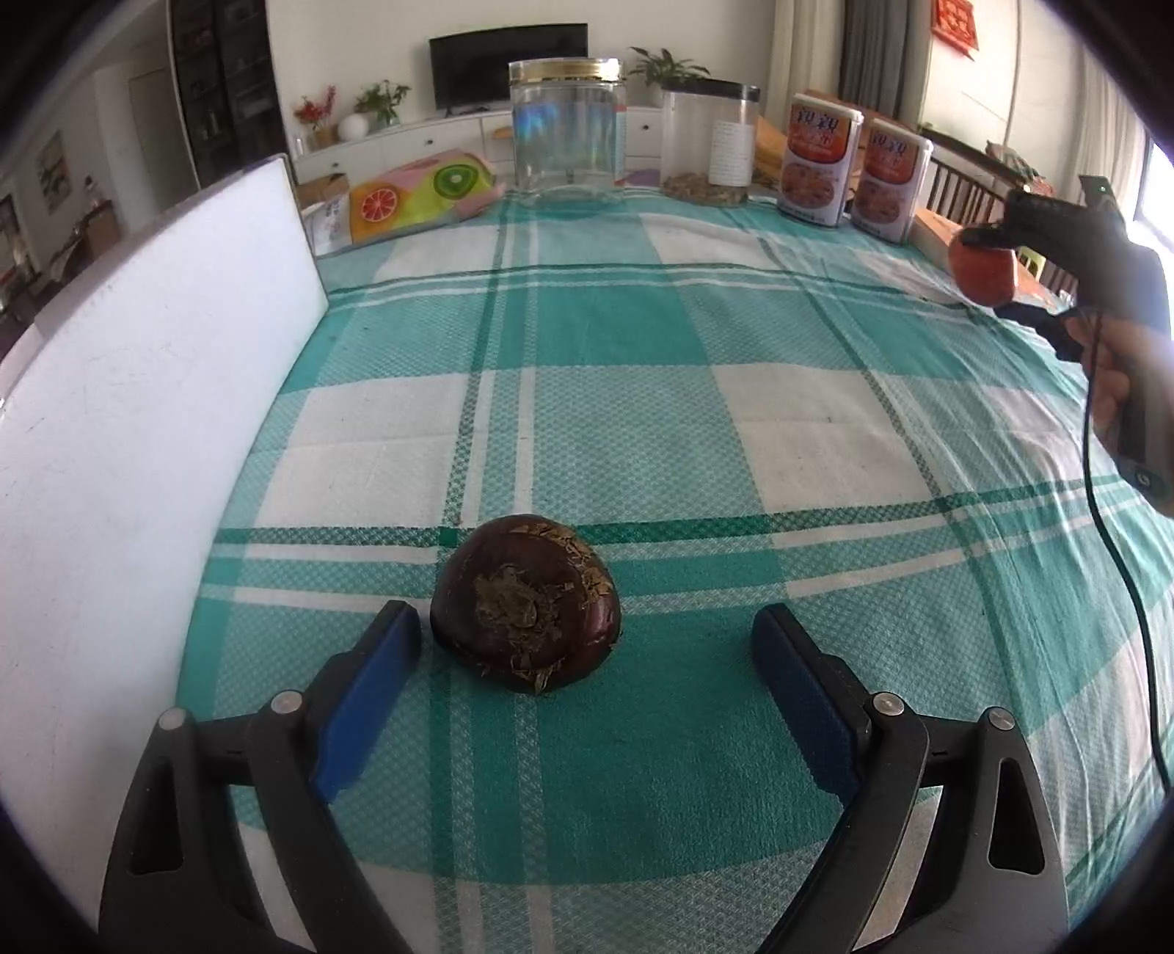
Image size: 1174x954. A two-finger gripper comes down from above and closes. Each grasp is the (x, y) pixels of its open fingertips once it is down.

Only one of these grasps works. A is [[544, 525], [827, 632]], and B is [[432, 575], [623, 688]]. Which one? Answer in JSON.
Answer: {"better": "B", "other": "slips"}

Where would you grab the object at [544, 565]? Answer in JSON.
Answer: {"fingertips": [[398, 656], [646, 578]]}

